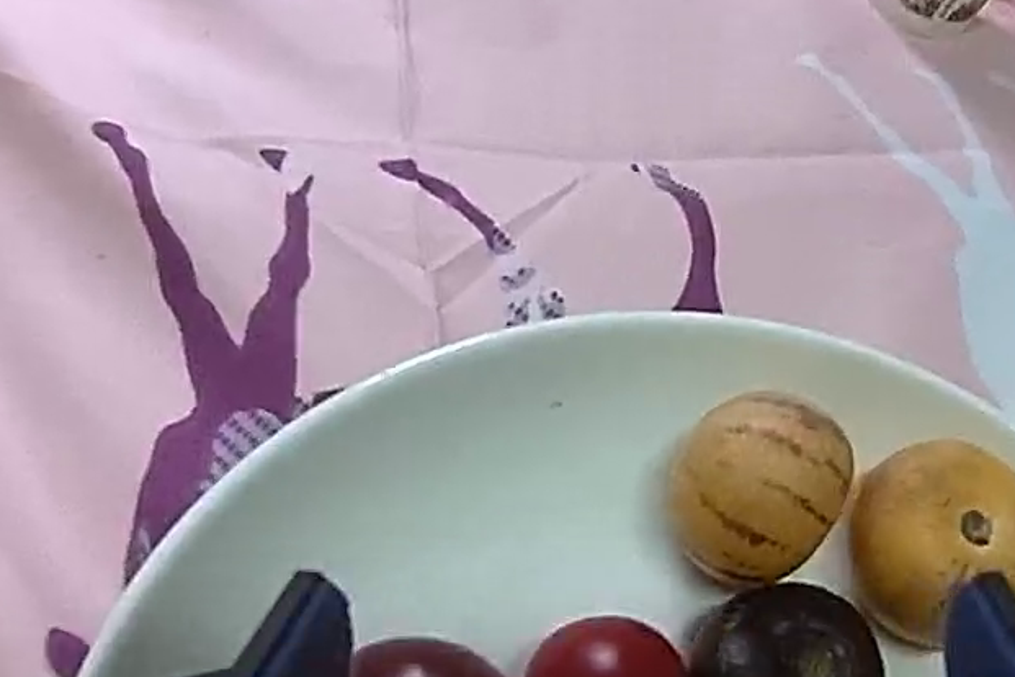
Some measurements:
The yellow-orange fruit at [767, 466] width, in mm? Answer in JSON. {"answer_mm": 34}
